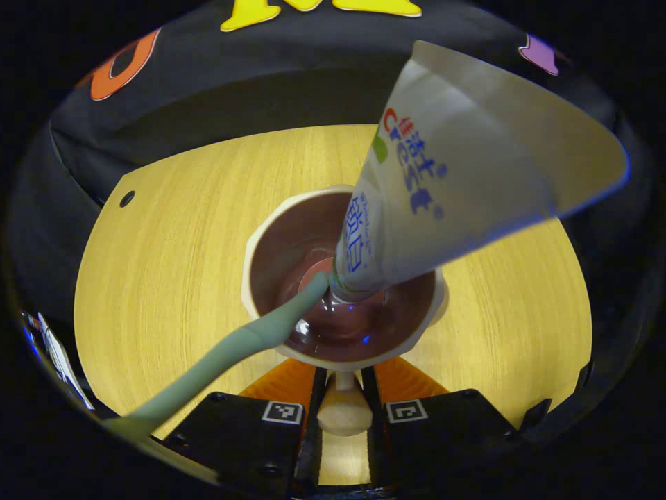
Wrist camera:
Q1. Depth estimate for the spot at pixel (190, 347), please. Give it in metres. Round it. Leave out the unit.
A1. 0.27

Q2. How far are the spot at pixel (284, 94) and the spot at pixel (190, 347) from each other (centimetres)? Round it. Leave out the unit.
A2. 48

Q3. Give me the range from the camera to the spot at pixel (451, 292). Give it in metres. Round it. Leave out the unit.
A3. 0.29

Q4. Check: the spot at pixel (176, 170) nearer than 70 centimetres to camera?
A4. Yes.

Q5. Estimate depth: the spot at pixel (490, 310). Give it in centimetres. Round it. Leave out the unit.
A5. 27

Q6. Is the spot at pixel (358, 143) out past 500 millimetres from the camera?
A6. No.

